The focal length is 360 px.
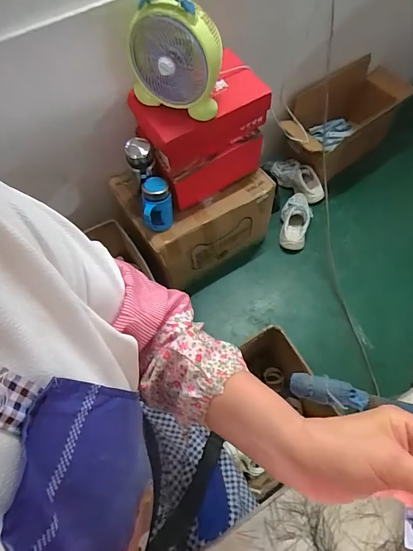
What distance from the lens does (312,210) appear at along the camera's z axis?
138.2cm

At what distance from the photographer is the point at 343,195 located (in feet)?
4.559

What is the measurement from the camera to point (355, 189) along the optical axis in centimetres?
140.3

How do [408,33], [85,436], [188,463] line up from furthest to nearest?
[408,33] > [188,463] > [85,436]

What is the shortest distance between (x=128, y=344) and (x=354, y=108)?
1.548m

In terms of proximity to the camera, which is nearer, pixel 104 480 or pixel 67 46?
pixel 104 480

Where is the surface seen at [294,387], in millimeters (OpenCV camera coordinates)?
(98, 124, 402)

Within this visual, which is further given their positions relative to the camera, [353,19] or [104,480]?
[353,19]

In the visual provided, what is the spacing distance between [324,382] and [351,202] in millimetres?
1139

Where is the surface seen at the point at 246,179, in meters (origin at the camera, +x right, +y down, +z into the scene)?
(0.127, -0.302, 1.136)

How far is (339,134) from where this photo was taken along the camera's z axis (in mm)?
1419

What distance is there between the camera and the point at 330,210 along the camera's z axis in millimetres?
1377

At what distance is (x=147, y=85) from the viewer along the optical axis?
943 mm

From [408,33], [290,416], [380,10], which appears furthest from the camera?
[408,33]

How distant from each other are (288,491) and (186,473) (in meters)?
0.129

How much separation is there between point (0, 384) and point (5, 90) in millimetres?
1154

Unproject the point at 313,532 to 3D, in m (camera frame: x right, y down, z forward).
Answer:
(0.119, 0.286, 0.401)

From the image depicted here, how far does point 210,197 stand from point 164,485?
0.870m

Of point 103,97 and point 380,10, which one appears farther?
point 380,10

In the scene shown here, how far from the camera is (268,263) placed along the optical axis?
4.419 feet

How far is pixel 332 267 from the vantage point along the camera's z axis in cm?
128.7

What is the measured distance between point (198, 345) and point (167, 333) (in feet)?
0.135

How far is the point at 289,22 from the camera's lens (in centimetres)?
135.2
